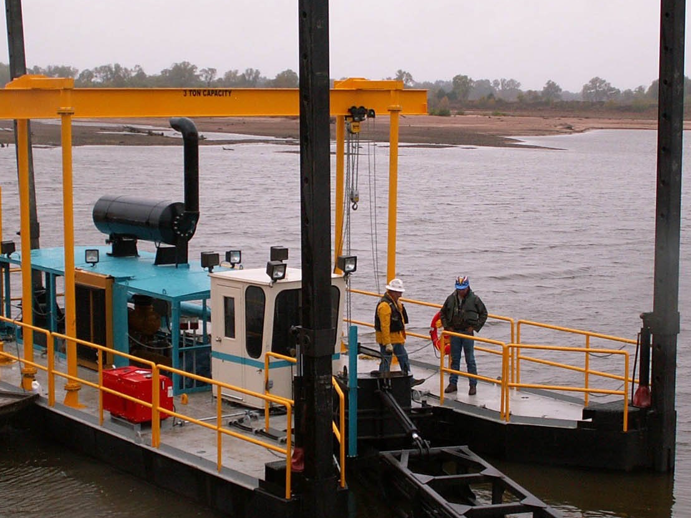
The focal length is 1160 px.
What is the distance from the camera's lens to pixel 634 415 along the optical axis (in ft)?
45.1

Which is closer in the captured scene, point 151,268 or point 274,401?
point 274,401

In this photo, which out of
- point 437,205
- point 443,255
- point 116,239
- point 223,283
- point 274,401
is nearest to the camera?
point 274,401

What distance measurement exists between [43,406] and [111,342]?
1.25 metres

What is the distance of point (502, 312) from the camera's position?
2571cm

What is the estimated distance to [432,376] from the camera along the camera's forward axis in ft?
51.3

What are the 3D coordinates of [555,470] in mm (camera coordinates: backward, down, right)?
(-13810, 2547, 2528)

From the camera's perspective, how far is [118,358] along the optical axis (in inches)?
603

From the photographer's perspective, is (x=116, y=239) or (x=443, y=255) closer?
(x=116, y=239)

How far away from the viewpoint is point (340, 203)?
15037 mm

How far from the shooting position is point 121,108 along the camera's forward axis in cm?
1352

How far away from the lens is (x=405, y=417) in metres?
12.5

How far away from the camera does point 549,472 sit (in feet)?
45.2

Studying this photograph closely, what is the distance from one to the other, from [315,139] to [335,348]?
10.8ft

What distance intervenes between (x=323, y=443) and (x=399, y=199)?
42.1 metres

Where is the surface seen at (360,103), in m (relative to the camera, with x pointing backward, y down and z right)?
(-14.87, -1.99, 0.20)

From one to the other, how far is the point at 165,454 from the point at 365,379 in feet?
7.59

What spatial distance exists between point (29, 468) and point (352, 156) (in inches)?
218

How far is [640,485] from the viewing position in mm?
13505

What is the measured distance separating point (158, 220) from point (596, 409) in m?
6.27

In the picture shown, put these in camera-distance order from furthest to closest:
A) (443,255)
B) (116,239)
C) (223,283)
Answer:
(443,255), (116,239), (223,283)

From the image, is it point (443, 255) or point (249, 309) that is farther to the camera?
point (443, 255)

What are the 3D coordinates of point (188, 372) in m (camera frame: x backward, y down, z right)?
(-14.28, 1.40, -1.93)
